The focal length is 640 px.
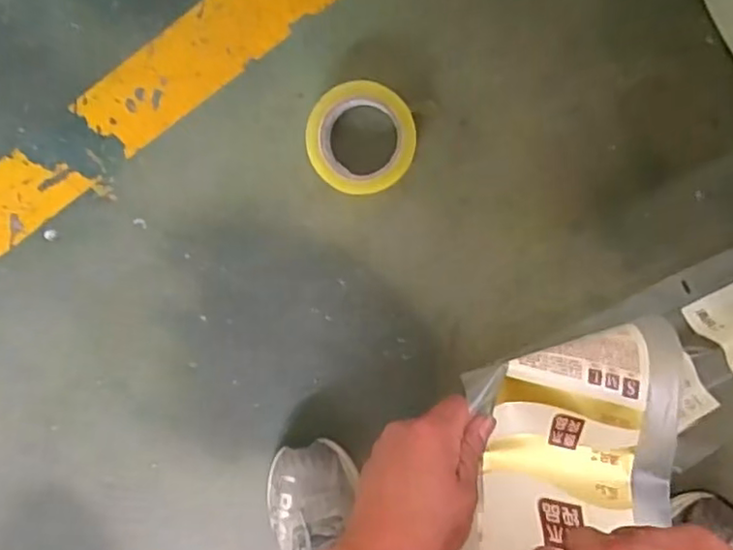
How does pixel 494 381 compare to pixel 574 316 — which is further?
pixel 574 316

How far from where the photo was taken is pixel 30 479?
0.78m

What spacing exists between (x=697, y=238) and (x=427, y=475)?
45.7 cm

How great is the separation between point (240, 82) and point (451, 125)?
23.0 cm

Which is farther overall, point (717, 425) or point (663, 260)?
point (663, 260)

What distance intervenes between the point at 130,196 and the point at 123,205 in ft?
0.04

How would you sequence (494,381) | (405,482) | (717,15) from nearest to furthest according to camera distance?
(405,482) < (494,381) < (717,15)

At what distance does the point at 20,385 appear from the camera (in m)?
0.76

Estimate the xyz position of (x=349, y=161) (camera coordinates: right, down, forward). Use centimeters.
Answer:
(-1.9, -12.3, 69.1)

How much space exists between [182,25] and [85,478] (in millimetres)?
539

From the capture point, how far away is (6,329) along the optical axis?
74.7cm

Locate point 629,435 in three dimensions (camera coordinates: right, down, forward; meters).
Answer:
(0.195, 0.119, 0.472)

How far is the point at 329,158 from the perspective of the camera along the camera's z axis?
0.66m

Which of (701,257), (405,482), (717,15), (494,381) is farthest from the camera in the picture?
(701,257)

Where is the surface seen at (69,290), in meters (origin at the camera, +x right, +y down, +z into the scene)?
(-0.340, 0.017, 0.731)

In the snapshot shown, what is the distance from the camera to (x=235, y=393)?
2.403ft

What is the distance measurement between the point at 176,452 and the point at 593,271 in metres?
0.52

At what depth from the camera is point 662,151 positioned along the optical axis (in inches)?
25.73

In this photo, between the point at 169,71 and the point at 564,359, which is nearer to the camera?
the point at 564,359

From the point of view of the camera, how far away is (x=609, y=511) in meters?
0.45

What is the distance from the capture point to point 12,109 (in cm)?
70.5

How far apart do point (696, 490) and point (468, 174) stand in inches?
16.13

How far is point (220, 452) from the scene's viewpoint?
2.424 feet
